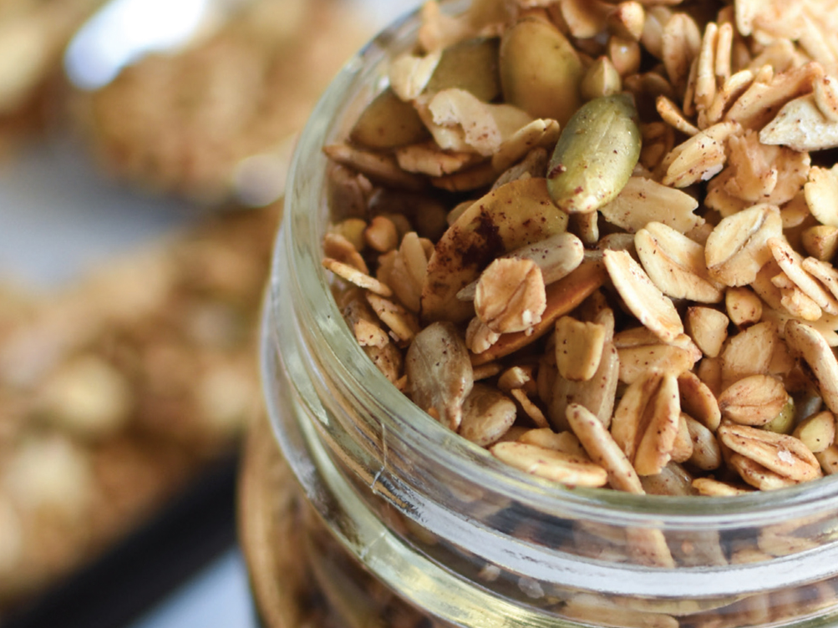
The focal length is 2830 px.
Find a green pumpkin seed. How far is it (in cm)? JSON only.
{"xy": [595, 154], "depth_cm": 25.5}
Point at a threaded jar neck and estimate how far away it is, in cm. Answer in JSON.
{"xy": [604, 532], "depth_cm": 24.6}
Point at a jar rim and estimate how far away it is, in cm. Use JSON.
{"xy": [611, 509], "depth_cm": 24.4}
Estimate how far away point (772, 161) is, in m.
0.26
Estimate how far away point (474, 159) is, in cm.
26.4
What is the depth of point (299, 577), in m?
0.29
